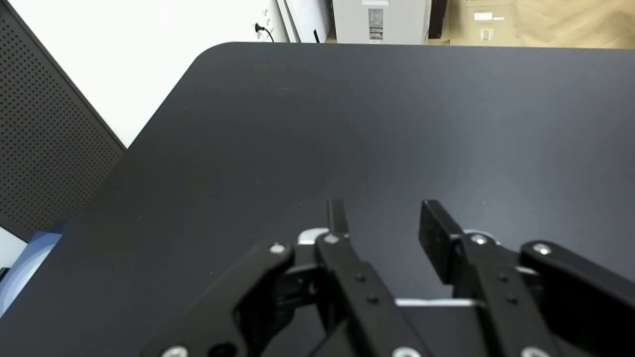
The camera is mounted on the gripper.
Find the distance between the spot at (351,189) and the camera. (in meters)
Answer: around 0.398 meters
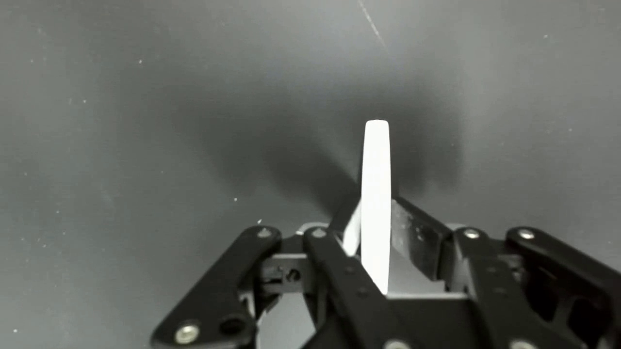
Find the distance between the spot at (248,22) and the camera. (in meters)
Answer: around 0.151 meters
